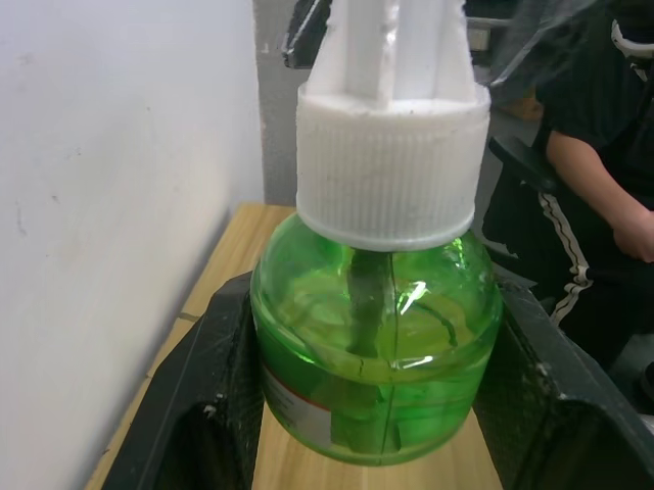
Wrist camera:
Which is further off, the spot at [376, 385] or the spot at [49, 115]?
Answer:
the spot at [49, 115]
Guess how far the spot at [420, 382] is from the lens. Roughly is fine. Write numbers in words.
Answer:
six centimetres
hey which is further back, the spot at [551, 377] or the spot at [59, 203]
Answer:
the spot at [59, 203]
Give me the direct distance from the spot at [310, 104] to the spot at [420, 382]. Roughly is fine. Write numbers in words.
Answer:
four centimetres
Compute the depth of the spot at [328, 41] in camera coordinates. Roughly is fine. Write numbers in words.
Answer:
five centimetres
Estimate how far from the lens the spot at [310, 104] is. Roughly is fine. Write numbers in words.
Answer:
six centimetres
